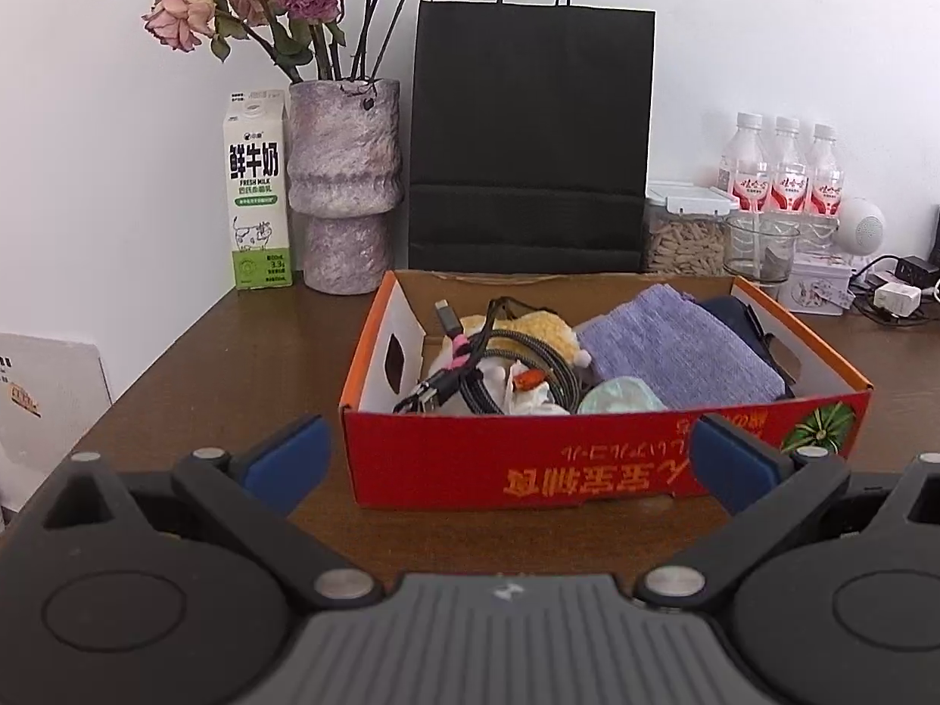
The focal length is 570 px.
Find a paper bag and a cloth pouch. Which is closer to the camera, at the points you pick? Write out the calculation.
Paper bag: pixel (531, 137), depth ~ 57.8 cm
Cloth pouch: pixel (675, 352), depth ~ 38.8 cm
Depths: 38.8 < 57.8
Answer: cloth pouch
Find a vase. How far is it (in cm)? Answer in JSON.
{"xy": [343, 190], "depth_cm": 57.3}
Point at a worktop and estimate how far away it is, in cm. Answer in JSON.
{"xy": [213, 379], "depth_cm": 42.9}
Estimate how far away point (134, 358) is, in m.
0.767
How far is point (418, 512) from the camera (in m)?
0.305
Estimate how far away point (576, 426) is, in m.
0.286
